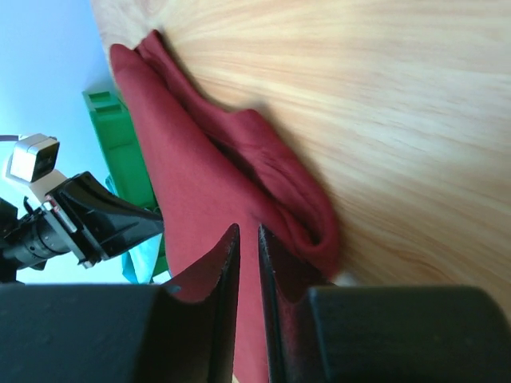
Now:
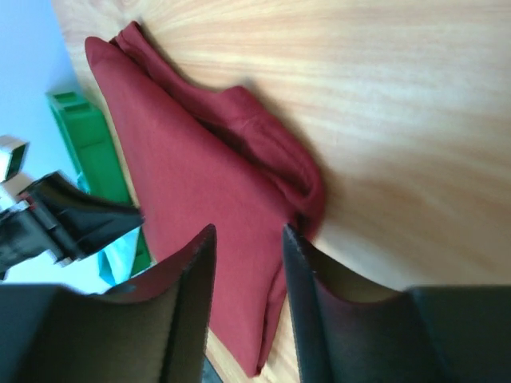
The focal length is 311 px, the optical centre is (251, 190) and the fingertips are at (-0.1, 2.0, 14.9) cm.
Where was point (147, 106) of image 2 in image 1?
[160, 119]
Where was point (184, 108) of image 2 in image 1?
[197, 124]
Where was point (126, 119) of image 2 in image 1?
[142, 132]
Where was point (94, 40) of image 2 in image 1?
[119, 47]
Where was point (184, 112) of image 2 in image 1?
[197, 128]
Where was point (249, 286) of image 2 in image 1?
[253, 323]
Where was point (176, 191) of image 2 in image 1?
[188, 212]
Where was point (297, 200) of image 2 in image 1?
[307, 245]
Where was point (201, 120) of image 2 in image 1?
[213, 138]
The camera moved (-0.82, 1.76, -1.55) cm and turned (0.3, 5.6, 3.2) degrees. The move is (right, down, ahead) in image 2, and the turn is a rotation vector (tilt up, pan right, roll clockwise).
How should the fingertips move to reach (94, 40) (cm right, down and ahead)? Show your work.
In image 1: (119, 47)
Lens distortion: small
Corrected for the turn = (119, 47) rotated by (-0.3, -5.6, -3.2) degrees = (74, 51)
Parallax in x = 74 - 94 = -20 px
Pixels from centre = 74 - 251 = -177 px
Depth = (focal length * move right - pixels from centre * move ahead) / parallax = (311 * (-0.82) - (-177) * (-1.55)) / (-20) = (-255.02 - 274.35) / (-20) = -529.37 / (-20) = 26.5 cm
Right of the camera: about -13.7 cm
Down from the camera: about -13.0 cm
From the fingertips = (right, down, depth) - fingertips = (-13.7, -13.0, 26.5) - (-0.1, 2.0, 14.9) = (-13.6, -15.0, 11.6) cm
Is that point where the fingertips would close? no
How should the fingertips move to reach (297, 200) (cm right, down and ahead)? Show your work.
In image 1: (307, 245)
Lens distortion: small
Corrected for the turn = (307, 245) rotated by (-0.3, -5.6, -3.2) degrees = (279, 244)
Parallax in y = 244 - 200 = 44 px
Pixels from centre = 244 - 190 = 54 px
Depth = (focal length * move down - pixels from centre * move ahead) / parallax = (311 * 1.76 - 54 * (-1.55)) / 44 = (547.36 - (-83.7)) / 44 = 631.06 / 44 = 14.3 cm
Right of the camera = (x - centre x) * depth / focal length = (297 - 251) * 14.3 / 311 = 2.1 cm
Down from the camera = (y - centre y) * depth / focal length = (200 - 190) * 14.3 / 311 = 0.5 cm
From the fingertips = (right, down, depth) - fingertips = (2.1, 0.5, 14.3) - (-0.1, 2.0, 14.9) = (2.2, -1.5, -0.6) cm
Is that point where the fingertips would close? maybe
